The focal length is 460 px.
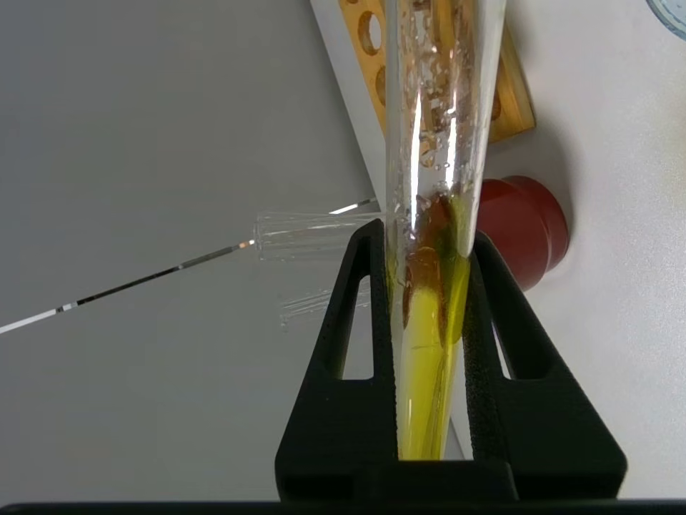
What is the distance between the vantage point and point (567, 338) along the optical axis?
31.4 centimetres

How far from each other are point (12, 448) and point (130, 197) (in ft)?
0.65

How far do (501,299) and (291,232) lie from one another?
0.35 meters

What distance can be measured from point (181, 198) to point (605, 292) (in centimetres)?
33.4

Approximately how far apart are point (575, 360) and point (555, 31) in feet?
0.71

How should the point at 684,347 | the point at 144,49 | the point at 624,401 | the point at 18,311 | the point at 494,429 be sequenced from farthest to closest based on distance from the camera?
1. the point at 144,49
2. the point at 18,311
3. the point at 624,401
4. the point at 684,347
5. the point at 494,429

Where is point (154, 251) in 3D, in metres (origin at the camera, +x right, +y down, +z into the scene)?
(-0.154, -0.005, 0.393)

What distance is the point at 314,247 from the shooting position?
45.3cm

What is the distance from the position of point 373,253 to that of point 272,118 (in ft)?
1.16

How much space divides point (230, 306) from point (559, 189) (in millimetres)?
286

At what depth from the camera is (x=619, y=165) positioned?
237 mm

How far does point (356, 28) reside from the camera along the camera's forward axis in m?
0.25

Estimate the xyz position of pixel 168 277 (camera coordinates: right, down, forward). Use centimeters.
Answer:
(-14.4, 1.7, 39.7)

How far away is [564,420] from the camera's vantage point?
7.0 cm

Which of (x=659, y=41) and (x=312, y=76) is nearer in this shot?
(x=659, y=41)

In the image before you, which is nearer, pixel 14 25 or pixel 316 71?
pixel 14 25

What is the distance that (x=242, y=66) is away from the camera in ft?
1.40

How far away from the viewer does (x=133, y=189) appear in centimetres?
38.7

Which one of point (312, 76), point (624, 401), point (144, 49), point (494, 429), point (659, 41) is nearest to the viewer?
point (494, 429)

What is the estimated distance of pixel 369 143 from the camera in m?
0.45

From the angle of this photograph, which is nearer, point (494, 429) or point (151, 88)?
point (494, 429)

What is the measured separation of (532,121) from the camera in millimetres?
273

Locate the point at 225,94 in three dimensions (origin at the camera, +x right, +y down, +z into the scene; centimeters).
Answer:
(-10.4, -14.6, 42.0)
